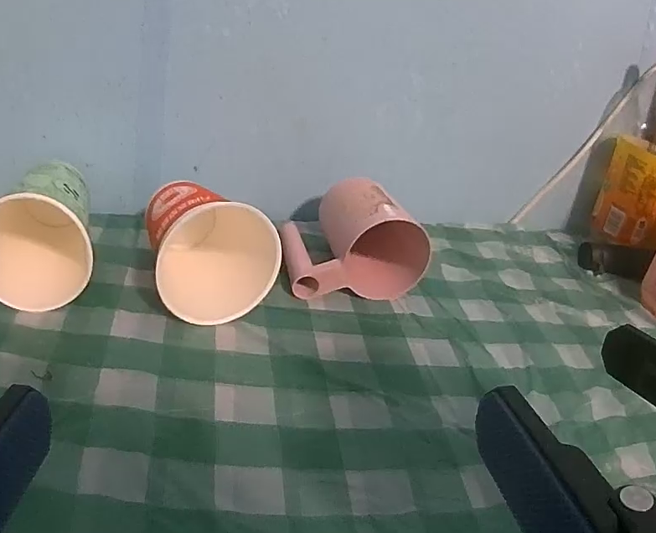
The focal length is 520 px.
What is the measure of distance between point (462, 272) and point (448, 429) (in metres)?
0.207

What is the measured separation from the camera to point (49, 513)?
199 mm

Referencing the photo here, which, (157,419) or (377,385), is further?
(377,385)

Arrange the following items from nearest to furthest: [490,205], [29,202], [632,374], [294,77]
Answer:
[632,374]
[29,202]
[294,77]
[490,205]

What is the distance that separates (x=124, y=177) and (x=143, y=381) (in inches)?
8.92

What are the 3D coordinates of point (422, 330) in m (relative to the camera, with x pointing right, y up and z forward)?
(0.074, -0.050, 0.396)

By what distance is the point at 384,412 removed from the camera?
0.312 metres

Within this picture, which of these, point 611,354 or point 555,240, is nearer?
point 611,354

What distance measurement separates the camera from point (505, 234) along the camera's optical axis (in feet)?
1.899

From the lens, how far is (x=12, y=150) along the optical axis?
1.285ft

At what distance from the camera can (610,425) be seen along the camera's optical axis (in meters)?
0.330

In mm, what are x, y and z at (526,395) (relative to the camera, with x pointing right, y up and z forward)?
(146, -94, 349)

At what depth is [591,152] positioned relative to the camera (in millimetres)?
578

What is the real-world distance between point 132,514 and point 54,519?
3.9 cm

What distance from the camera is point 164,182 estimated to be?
454 mm

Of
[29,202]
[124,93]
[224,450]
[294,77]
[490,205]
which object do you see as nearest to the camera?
[224,450]

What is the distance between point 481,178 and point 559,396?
27.9 centimetres

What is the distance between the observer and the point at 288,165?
0.482 m

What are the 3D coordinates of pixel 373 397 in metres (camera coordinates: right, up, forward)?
(0.030, -0.084, 0.322)

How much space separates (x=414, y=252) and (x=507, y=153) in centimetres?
21.4

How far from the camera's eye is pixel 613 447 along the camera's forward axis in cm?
31.1

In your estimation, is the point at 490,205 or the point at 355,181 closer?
the point at 355,181

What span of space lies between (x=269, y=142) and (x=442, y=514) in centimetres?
34.7
